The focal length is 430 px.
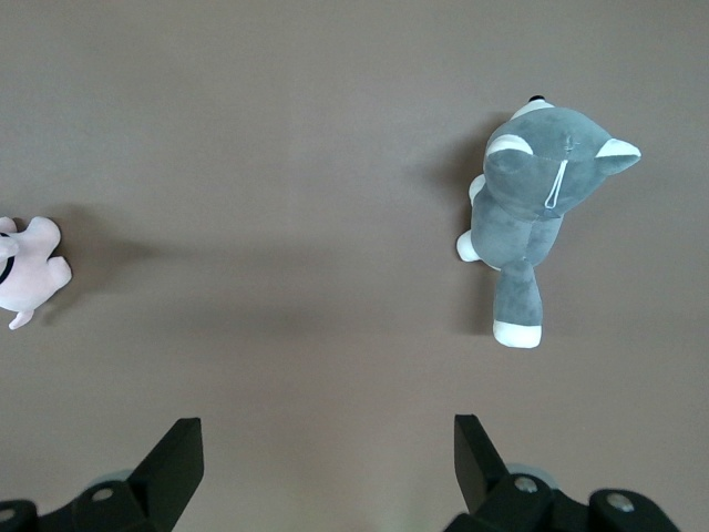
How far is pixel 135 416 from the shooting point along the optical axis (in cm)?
61.6

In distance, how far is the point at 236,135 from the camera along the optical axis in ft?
1.78

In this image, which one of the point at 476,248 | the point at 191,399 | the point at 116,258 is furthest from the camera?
the point at 191,399

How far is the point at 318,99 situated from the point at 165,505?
19.64 inches

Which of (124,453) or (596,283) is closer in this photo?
(596,283)

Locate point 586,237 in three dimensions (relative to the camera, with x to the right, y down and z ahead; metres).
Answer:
(0.303, -0.040, 0.563)

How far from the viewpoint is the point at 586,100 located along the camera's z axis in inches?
20.98

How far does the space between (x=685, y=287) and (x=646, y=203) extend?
0.13 metres

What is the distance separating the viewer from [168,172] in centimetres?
55.2

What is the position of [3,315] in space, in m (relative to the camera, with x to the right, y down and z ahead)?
(-0.490, 0.066, 0.589)

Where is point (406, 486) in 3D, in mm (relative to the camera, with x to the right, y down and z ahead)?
(72, 324, 632)

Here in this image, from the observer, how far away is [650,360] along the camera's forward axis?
593 mm

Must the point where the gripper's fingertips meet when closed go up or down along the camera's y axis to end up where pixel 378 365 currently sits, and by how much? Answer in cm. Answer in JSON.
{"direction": "down", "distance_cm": 7.6}

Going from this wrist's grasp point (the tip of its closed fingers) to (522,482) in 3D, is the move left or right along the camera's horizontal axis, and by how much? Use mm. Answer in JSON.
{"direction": "right", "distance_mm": 51}

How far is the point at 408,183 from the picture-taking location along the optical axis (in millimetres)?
553

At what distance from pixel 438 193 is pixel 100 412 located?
0.57 metres

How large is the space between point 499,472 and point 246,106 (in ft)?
1.72

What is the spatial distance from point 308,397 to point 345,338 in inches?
4.03

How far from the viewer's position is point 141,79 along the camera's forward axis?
532 mm

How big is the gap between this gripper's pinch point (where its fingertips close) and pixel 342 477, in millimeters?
530

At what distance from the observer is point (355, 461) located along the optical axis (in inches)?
24.65

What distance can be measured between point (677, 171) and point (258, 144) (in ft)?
1.77

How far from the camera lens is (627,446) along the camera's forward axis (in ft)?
2.02

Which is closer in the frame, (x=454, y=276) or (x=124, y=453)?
(x=454, y=276)

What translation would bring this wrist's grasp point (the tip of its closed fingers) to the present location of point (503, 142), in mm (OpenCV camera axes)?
(146, -175, 230)

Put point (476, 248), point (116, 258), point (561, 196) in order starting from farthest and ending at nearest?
point (116, 258) > point (476, 248) > point (561, 196)
